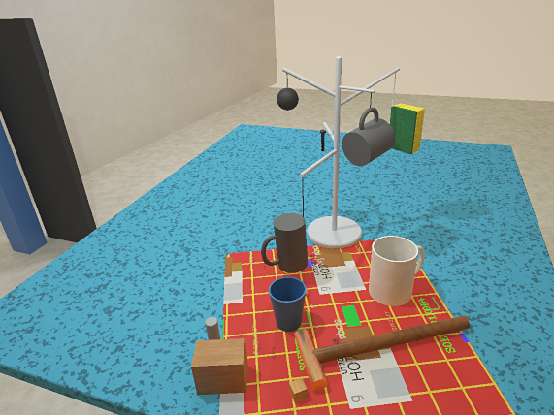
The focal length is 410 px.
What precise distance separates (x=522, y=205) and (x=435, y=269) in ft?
1.419

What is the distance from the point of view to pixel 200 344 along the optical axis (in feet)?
2.204

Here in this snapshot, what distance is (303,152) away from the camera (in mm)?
1549

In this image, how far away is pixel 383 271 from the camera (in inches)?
30.98

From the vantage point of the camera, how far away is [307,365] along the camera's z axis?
68.1 cm

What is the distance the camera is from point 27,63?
5.962 ft

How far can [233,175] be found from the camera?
1401 millimetres

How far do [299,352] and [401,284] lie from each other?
0.778ft

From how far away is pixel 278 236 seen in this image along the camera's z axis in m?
0.839

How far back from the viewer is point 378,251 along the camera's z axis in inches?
33.41

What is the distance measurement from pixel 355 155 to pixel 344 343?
0.377 metres

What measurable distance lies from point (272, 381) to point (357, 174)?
839 millimetres

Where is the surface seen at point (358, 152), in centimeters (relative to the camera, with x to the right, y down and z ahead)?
(17.0, -11.4, 84.1)

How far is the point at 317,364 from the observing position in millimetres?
677

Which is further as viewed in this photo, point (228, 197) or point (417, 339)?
point (228, 197)

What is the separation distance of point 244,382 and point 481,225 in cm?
75.0

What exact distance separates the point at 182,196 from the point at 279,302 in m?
0.660

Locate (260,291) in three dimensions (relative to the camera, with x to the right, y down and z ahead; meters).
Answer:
(-0.035, 0.180, 0.877)

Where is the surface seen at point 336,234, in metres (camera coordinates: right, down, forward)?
(0.150, 0.067, 1.029)
